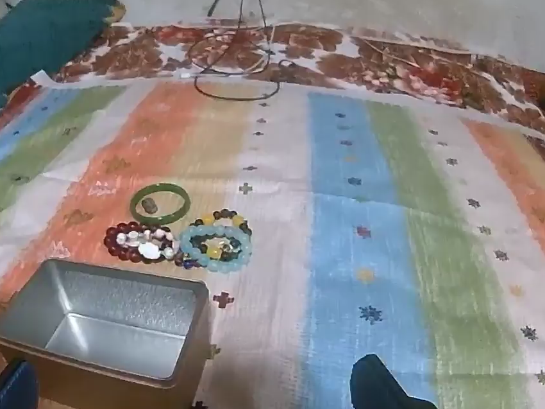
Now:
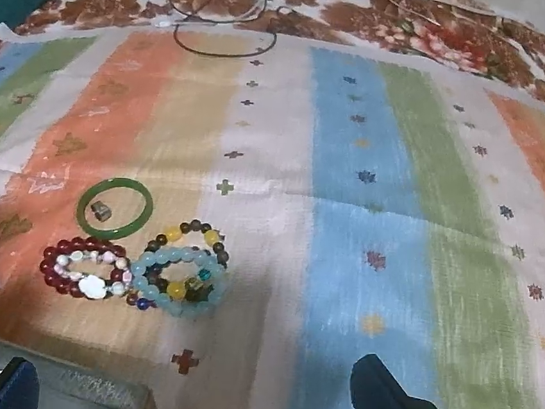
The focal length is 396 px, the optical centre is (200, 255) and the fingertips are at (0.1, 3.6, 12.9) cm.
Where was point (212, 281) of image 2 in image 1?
[241, 247]
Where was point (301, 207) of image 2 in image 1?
[303, 199]
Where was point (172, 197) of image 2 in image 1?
[204, 197]
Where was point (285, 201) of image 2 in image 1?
[291, 196]
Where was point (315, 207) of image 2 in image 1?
[314, 198]
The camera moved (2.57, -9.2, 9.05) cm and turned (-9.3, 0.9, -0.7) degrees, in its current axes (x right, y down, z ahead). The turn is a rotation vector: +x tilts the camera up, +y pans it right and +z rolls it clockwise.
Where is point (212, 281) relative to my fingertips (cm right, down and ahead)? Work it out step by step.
Match in image 1: (241, 247)
Lens distortion: small
With the camera's turn undone = (241, 247) rotated by (9.3, -0.9, 0.7) degrees = (236, 182)
Shift in y = 182 - 281 = -99 px
Pixels from centre = 182 - 255 = -73 px
Depth = (focal length · move down - pixels from centre · move ahead) / shift = (396 · (-9.2) - (-73) · 9.05) / (-99) = (-3643.2 - (-660.65)) / (-99) = -2982.55 / (-99) = 30.1 cm
Right of the camera = (x - centre x) · depth / focal length = (212 - 200) · 30.1 / 396 = 0.9 cm
Down from the camera = (y - centre y) · depth / focal length = (281 - 255) · 30.1 / 396 = 2.0 cm
From the fingertips = (right, down, depth) - fingertips = (0.9, 2.0, 30.1) - (0.1, 3.6, 12.9) = (0.8, -1.6, 17.2) cm
Would the fingertips close on that exact spot? no
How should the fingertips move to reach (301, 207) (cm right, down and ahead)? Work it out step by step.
Match in image 1: (303, 199)
Lens distortion: small
With the camera's turn undone = (303, 199) rotated by (9.3, -0.9, 0.7) degrees = (301, 133)
Shift in y = 133 - 207 = -74 px
Pixels from centre = 133 - 255 = -122 px
Depth = (focal length · move down - pixels from centre · move ahead) / shift = (396 · (-9.2) - (-122) · 9.05) / (-74) = (-3643.2 - (-1104.1)) / (-74) = -2539.1 / (-74) = 34.3 cm
Right of the camera ≈ 8.9 cm
Down from the camera ≈ -4.3 cm
From the fingertips = (right, down, depth) - fingertips = (8.9, -4.3, 34.3) - (0.1, 3.6, 12.9) = (8.8, -7.9, 21.4) cm
Would the fingertips close on that exact spot? no
